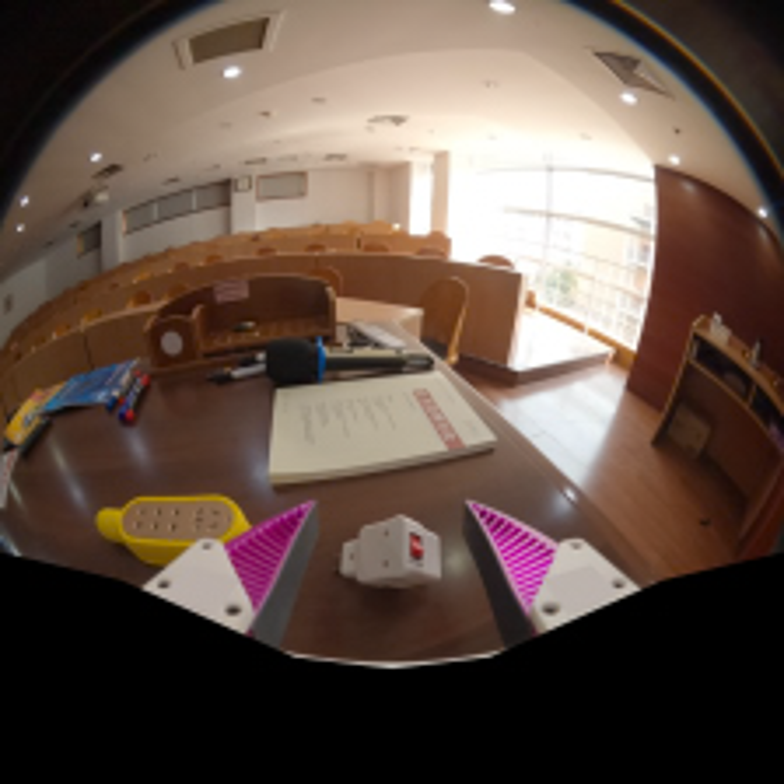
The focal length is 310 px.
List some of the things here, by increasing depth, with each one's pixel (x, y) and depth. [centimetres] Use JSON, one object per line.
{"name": "white paper booklet", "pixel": [400, 421], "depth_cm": 37.6}
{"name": "black microphone", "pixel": [288, 362], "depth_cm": 44.5}
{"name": "wooden desk organizer", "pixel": [225, 316], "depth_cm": 58.2}
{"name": "wooden chair", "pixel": [446, 302], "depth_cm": 193.1}
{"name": "wooden chair", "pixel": [334, 278], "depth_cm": 239.3}

